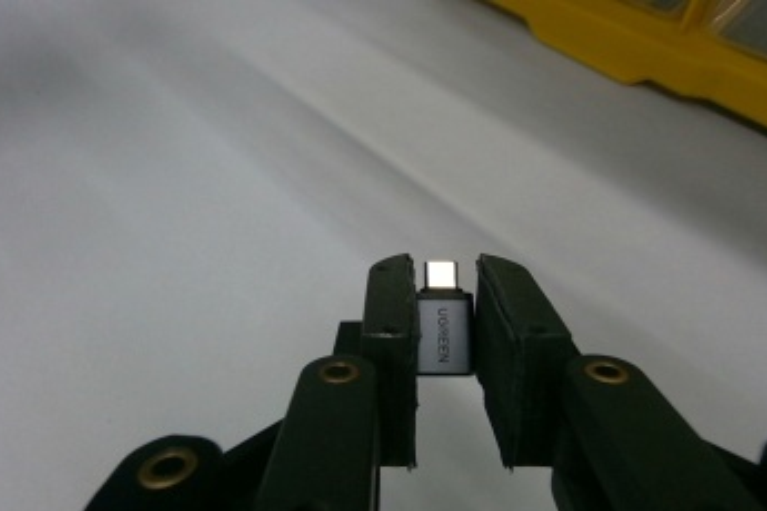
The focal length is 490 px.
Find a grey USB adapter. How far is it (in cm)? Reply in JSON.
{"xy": [445, 305], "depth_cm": 8.9}
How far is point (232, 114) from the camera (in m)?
0.218
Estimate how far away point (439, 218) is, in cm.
17.8
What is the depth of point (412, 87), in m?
0.217
